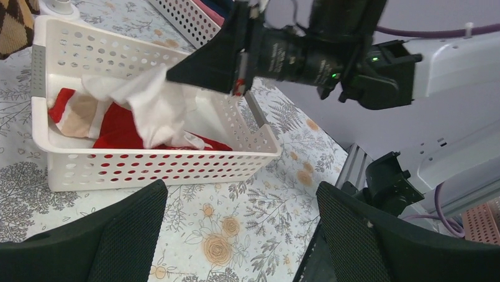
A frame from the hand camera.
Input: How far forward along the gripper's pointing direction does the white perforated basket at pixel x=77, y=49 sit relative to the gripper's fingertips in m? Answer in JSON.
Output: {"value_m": 0.255}
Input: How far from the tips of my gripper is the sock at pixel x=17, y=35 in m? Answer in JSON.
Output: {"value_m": 0.280}
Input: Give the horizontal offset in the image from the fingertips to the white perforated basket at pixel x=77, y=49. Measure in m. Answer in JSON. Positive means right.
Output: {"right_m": -0.227}
